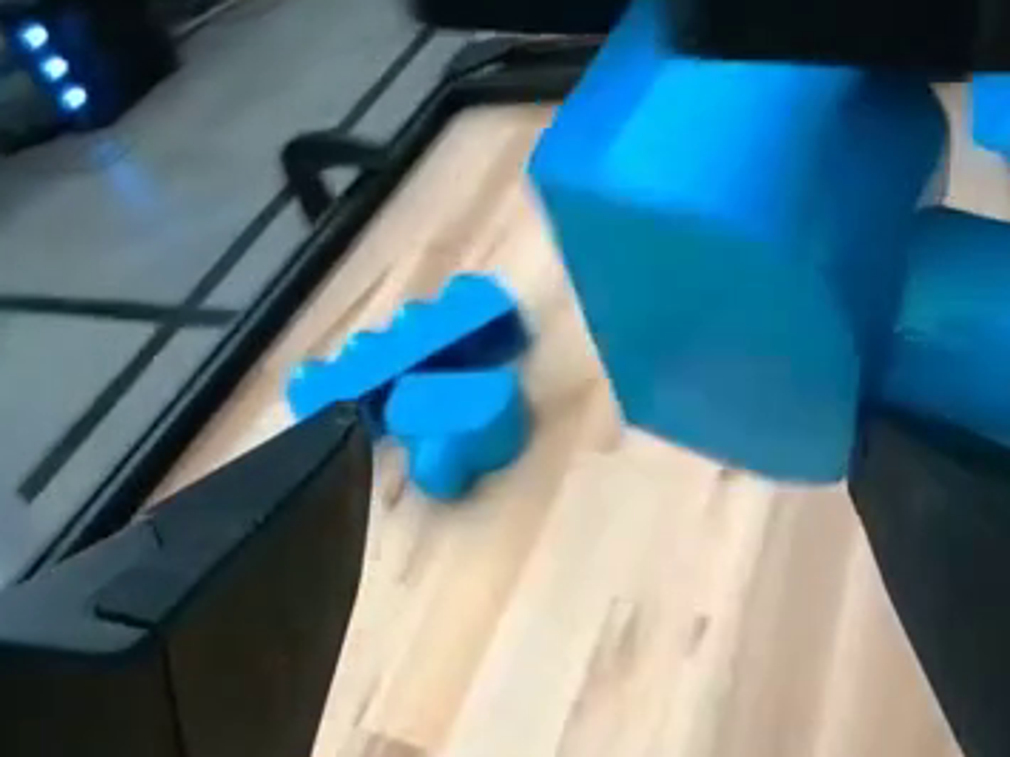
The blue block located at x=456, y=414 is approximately 61 millimetres in width.
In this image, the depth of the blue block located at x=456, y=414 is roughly 453 millimetres.
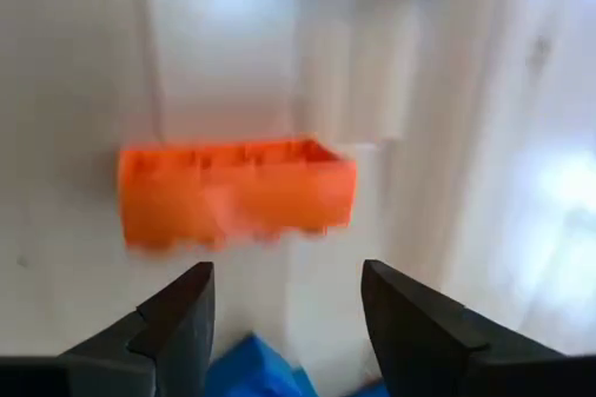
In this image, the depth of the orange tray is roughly 103 millimetres.
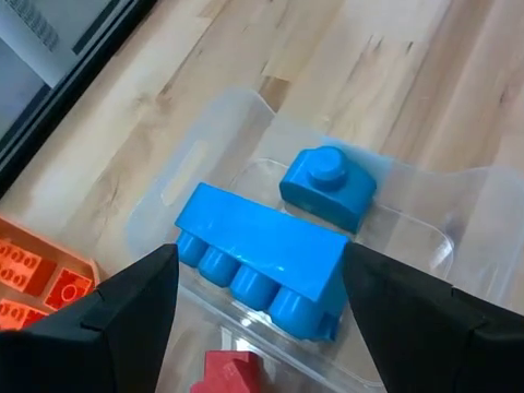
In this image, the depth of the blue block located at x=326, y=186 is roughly 234 millimetres.
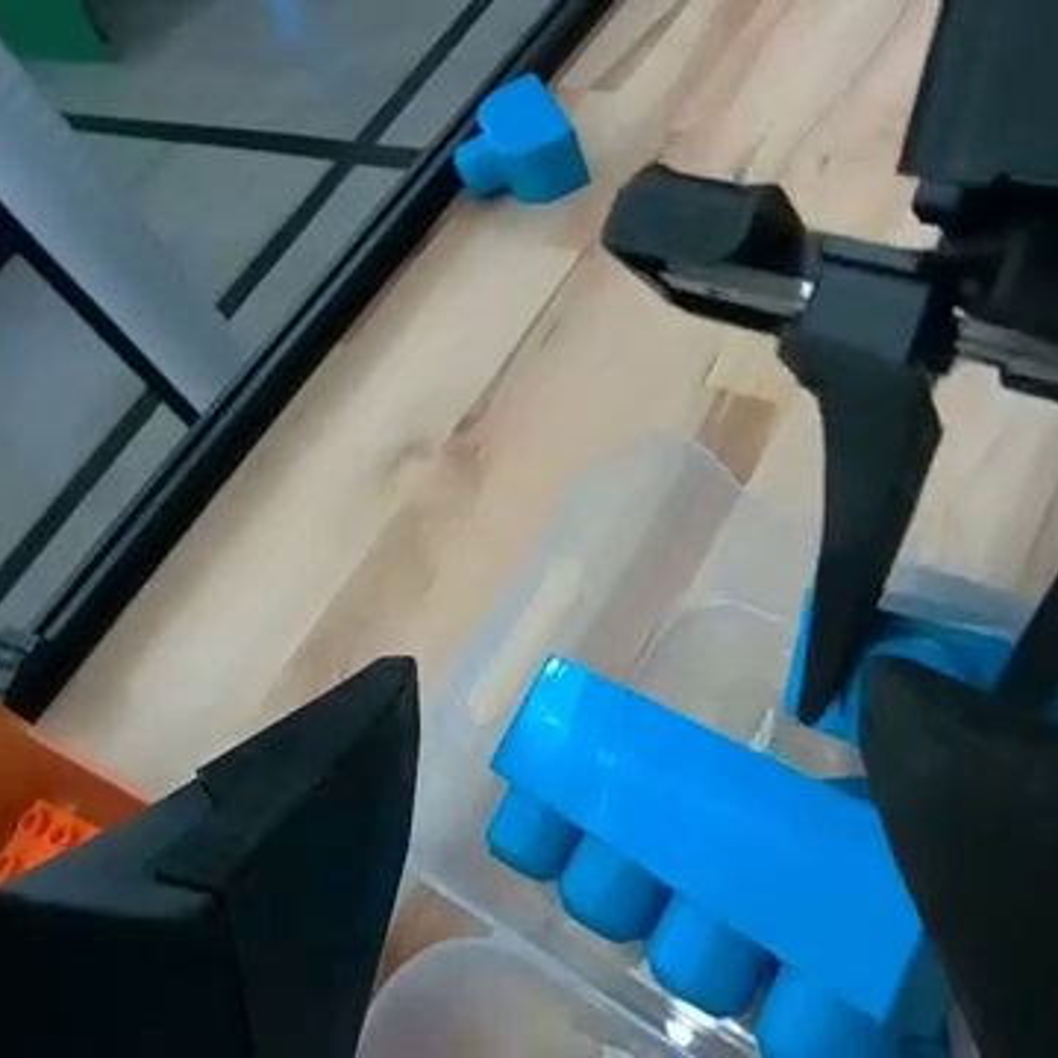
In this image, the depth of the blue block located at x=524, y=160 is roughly 463 millimetres.
